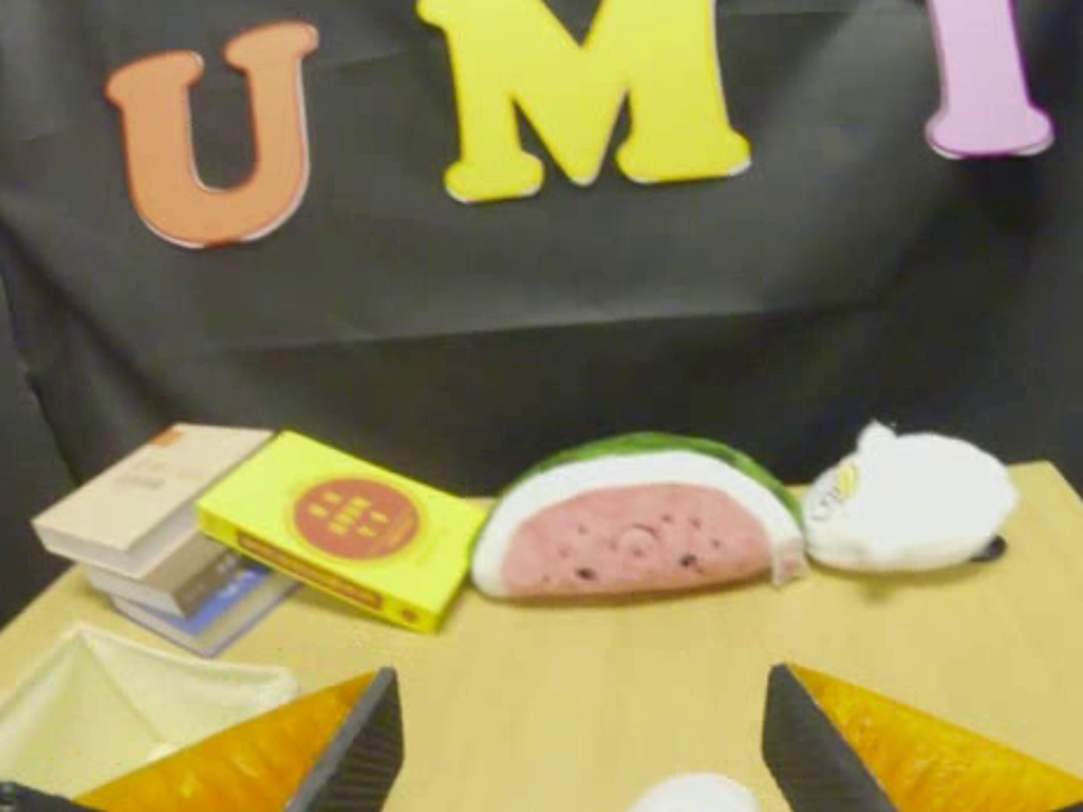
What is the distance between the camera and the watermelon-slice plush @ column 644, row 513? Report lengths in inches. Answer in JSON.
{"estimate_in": 24.2}

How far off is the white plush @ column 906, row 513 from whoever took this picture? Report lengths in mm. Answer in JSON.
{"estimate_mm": 586}

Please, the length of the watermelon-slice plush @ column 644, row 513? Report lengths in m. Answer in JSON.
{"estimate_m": 0.266}

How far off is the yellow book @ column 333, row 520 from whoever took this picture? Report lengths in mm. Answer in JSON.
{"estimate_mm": 666}

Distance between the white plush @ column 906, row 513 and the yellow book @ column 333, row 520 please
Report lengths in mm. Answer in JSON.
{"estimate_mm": 518}

